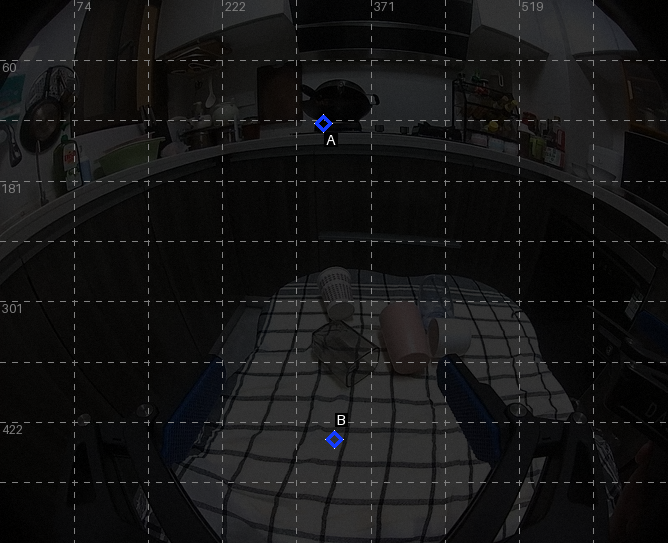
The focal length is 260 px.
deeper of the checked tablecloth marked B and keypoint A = Keypoint A.
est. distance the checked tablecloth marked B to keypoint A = 1126 millimeters.
